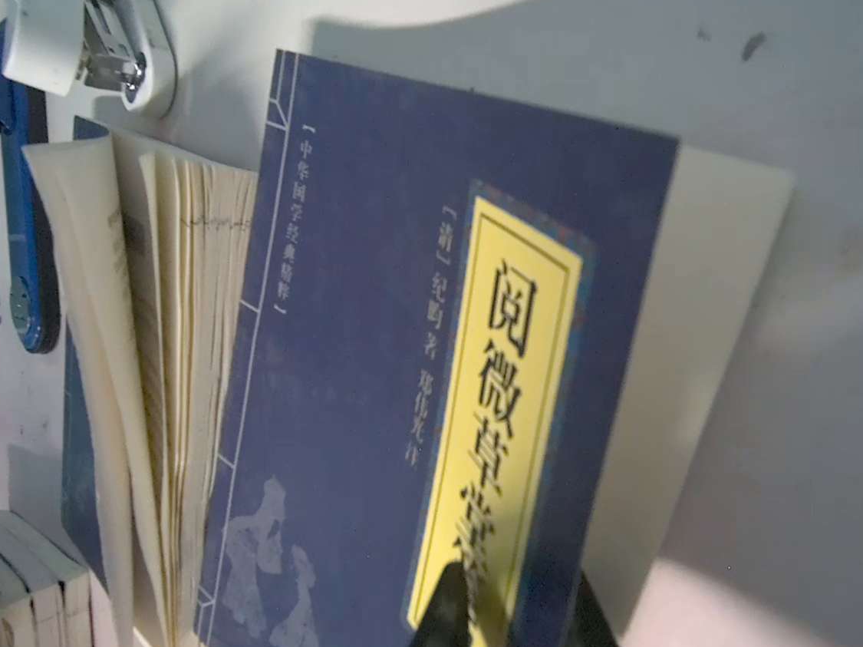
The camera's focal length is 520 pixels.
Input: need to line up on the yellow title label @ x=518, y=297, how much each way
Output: 0.4 cm to the right, 4.4 cm up
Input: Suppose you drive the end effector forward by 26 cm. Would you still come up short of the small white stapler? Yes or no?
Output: no
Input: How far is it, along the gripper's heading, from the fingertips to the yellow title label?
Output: ~1.9 cm
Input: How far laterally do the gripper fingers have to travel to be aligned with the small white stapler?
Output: 13.4 cm to the left
